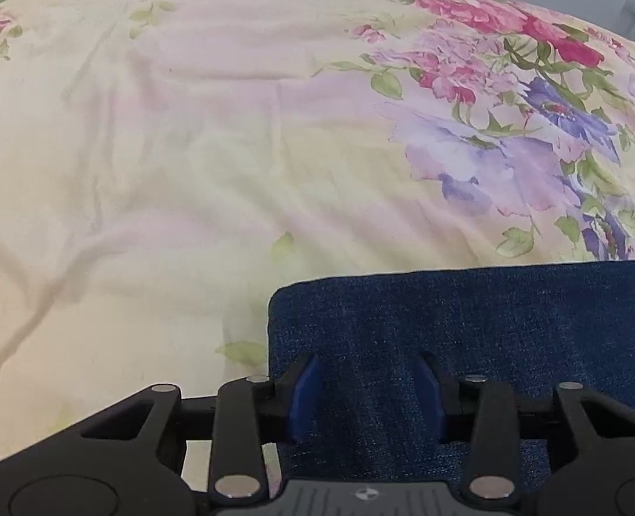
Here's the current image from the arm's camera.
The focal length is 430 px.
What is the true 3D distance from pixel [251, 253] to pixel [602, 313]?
196 mm
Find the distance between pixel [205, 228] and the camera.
233 mm
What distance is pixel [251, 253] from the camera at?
229 mm
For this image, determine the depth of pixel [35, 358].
180 mm
